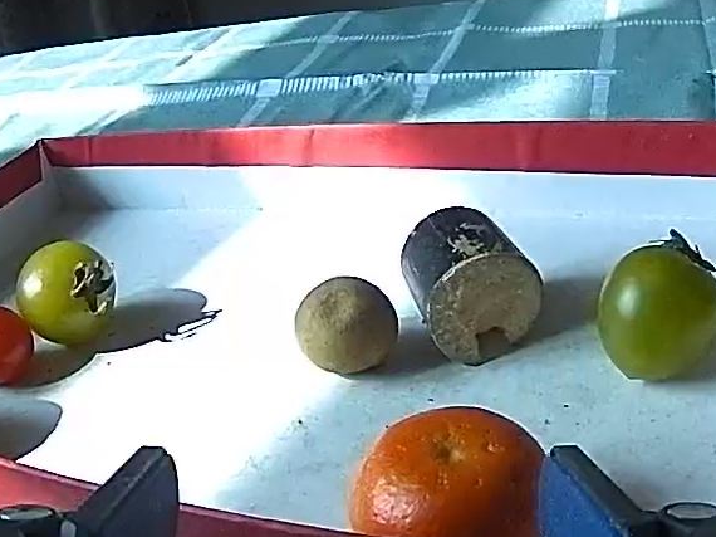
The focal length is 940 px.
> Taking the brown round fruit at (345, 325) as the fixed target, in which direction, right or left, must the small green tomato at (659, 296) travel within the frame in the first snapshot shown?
left
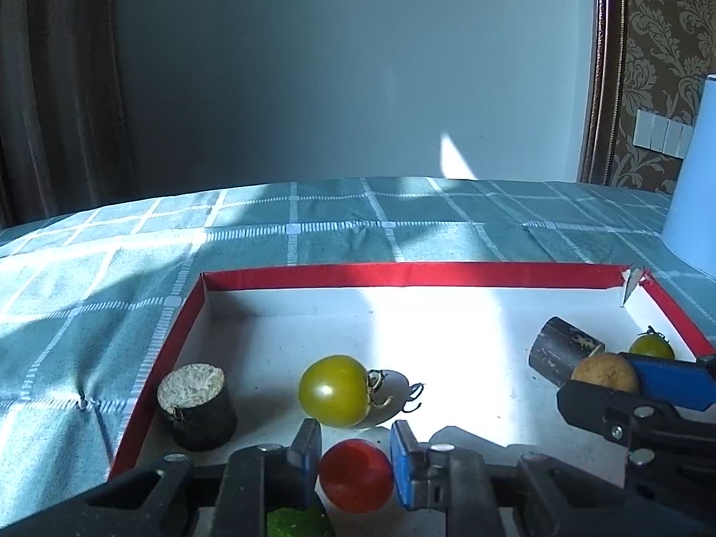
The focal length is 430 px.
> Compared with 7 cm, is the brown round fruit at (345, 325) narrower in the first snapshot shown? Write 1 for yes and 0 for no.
1
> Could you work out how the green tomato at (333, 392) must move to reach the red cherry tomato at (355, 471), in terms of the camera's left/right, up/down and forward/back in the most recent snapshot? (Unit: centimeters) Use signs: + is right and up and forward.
[1.0, -1.8, -5.4]
